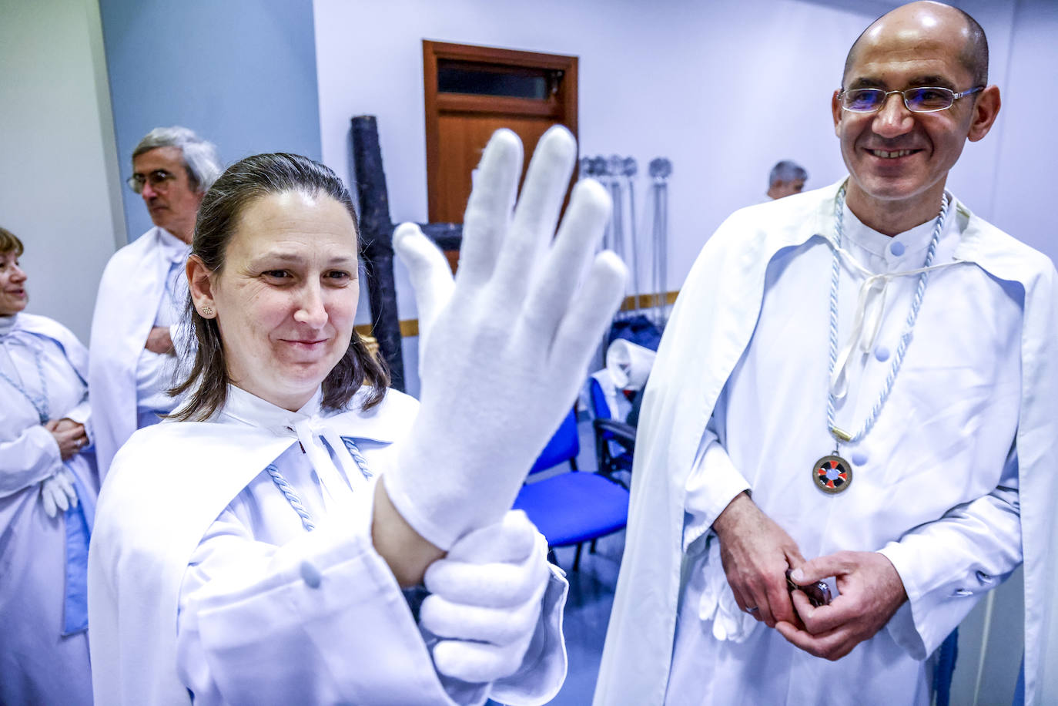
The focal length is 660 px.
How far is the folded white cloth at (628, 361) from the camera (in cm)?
381.4
